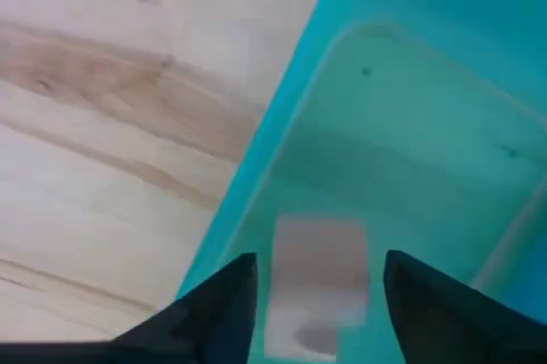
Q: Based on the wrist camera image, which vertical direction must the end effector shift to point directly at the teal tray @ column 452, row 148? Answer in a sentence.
The gripper should go up.
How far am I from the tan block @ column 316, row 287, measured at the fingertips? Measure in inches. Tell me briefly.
About 0.3 in from the tan block @ column 316, row 287.
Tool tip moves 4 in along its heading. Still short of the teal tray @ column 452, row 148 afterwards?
No
